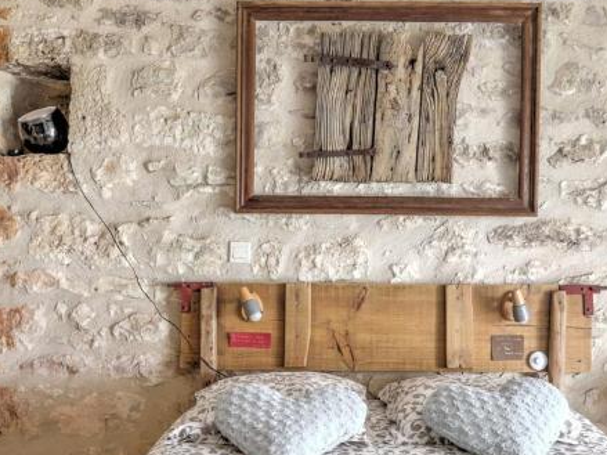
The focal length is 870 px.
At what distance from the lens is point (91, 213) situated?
3.45 meters

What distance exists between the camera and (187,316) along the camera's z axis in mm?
3404

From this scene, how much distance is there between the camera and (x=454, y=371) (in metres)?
3.30

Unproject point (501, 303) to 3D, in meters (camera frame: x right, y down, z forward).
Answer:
(0.76, 0.29, 3.32)

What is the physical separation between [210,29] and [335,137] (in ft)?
2.13

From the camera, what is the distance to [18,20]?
3526 millimetres

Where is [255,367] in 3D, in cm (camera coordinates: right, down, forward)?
(-19, 54, 336)

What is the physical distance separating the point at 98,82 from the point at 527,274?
1826 mm

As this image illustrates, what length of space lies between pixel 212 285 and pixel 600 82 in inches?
66.1

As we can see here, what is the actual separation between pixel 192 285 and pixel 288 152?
634 millimetres

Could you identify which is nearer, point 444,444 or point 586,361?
point 444,444

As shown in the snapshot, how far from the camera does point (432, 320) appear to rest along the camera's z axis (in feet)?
10.9

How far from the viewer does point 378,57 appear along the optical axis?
3390 millimetres

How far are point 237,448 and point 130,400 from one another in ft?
3.03

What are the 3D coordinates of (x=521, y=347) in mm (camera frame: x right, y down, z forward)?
(838, 462, 3302)

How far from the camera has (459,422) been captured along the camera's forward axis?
8.67 ft

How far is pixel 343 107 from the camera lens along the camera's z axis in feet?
11.1

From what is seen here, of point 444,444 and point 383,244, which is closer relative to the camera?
point 444,444

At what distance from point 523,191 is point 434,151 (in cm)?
37

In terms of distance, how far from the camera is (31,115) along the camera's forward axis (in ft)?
11.5

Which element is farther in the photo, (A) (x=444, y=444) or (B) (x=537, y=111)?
(B) (x=537, y=111)
